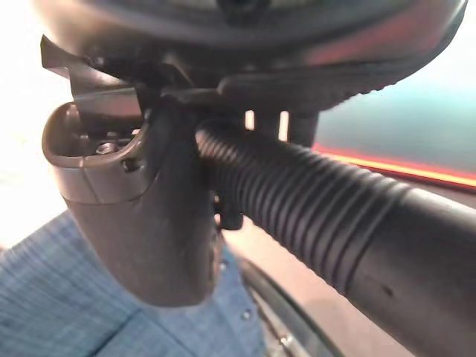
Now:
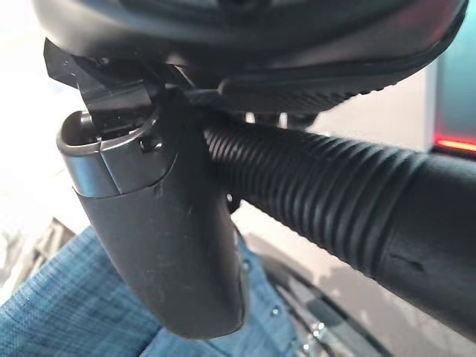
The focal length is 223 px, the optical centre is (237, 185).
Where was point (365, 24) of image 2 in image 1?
on the gripper
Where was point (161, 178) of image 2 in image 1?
moved
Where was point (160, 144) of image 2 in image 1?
moved
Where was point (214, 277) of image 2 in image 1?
on the gripper
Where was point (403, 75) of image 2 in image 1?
on the gripper
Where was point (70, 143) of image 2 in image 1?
on the gripper
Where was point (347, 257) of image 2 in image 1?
on the gripper
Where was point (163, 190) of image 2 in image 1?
moved
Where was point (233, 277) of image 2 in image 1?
on the gripper
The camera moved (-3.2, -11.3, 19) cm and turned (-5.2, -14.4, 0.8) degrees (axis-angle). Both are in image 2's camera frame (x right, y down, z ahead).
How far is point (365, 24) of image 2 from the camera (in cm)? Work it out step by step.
Match in image 1: it moves with the camera, so can't triangulate
Depth by eye ≈ 4.1 cm
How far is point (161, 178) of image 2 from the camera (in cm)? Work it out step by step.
Match in image 1: it moved, so can't triangulate
Depth by eye ≈ 6.3 cm
